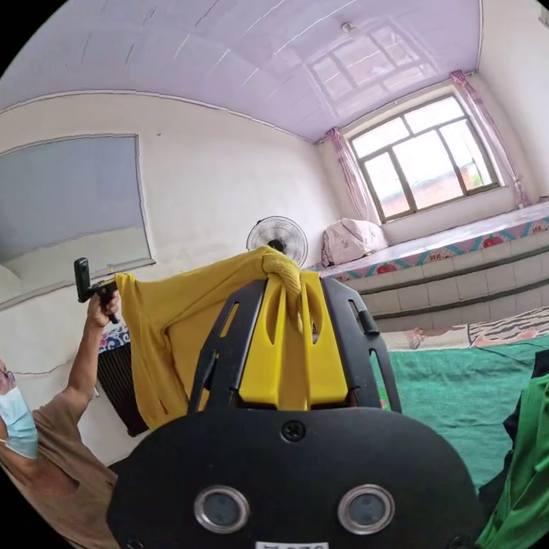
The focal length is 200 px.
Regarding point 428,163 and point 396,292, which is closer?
point 396,292

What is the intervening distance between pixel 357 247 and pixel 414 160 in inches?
104.95

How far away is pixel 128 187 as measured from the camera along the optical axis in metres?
2.05

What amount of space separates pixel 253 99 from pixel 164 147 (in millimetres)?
2083

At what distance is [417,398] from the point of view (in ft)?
2.33

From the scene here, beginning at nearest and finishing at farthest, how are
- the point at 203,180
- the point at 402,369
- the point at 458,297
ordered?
the point at 402,369 → the point at 458,297 → the point at 203,180

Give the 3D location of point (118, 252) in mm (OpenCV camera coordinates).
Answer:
(-1734, -247, 1919)

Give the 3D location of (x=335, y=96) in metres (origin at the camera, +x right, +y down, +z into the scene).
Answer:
(1.188, -3.874, 3.296)

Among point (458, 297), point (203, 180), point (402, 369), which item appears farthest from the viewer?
point (203, 180)

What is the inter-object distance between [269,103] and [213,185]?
2.35 meters

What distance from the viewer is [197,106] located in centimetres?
286.8

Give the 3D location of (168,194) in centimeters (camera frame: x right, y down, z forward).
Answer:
(-140.9, -103.2, 238.7)

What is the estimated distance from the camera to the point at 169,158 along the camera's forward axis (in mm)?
2451

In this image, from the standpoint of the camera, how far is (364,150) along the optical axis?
14.051 feet

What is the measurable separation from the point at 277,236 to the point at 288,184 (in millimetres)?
2164

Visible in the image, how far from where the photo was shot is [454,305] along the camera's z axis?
1521 mm

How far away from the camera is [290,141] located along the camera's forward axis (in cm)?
429.3

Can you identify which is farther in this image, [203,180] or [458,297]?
[203,180]

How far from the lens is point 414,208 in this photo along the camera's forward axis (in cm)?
377.9

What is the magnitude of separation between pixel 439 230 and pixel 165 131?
540.0cm

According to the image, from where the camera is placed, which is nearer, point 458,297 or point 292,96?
point 458,297

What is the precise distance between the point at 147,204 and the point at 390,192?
4.85 m

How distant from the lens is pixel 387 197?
13.803 feet
